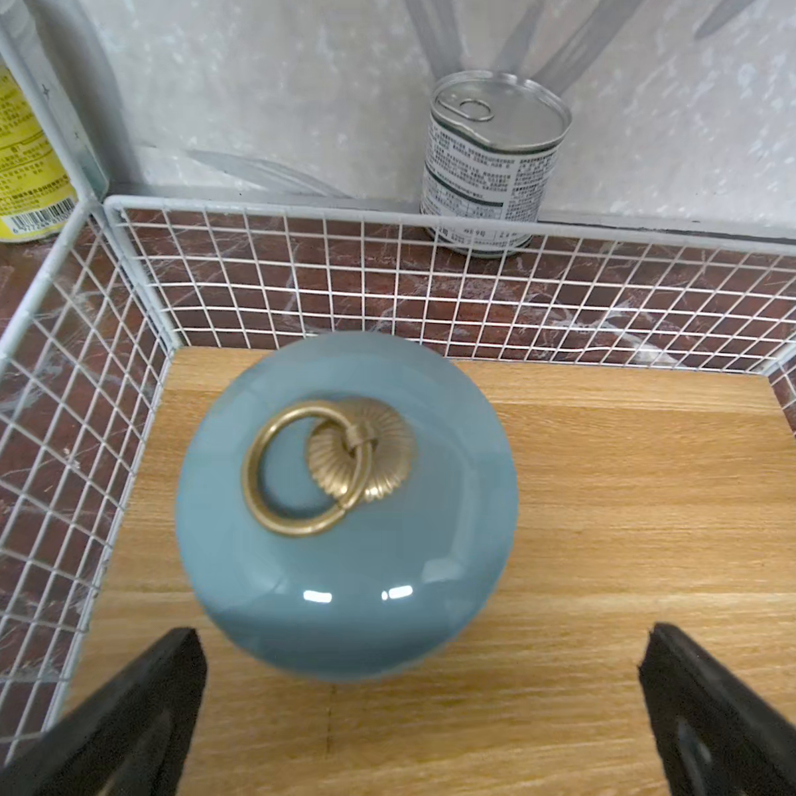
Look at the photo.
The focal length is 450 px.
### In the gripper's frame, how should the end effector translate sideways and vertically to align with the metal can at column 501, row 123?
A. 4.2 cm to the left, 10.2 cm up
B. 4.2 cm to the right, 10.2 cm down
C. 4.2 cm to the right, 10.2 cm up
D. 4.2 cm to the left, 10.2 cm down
C

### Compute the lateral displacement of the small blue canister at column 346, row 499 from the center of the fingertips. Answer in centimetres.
1.4 cm to the left

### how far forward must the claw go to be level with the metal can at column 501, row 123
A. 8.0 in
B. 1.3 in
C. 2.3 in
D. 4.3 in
A

